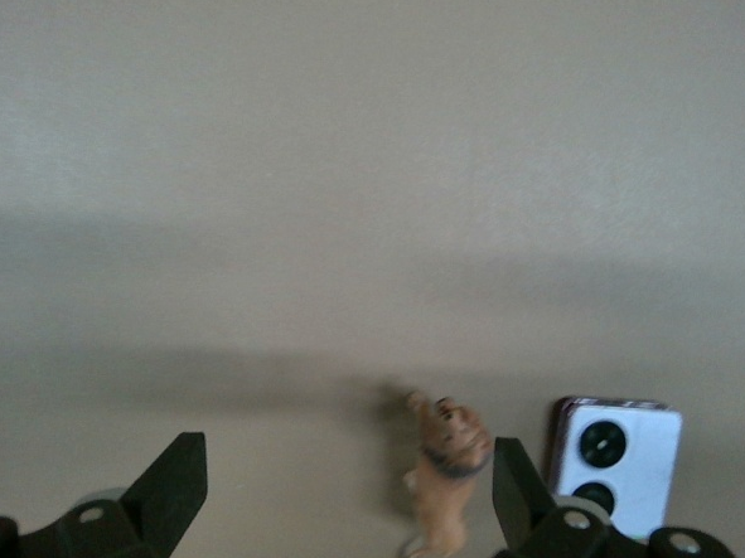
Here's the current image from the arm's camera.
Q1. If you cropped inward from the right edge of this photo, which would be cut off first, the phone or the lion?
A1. the phone

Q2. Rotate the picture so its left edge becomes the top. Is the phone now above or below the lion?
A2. below

